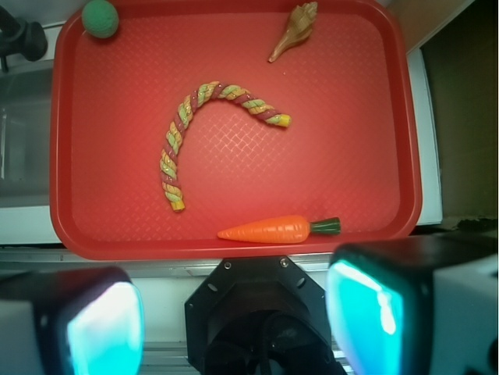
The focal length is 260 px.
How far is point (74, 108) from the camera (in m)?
0.294
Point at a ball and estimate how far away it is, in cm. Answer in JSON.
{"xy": [100, 17], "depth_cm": 27.5}
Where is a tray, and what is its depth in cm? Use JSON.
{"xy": [390, 117], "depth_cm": 29.5}
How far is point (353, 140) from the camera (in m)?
0.292
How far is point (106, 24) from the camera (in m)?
0.281
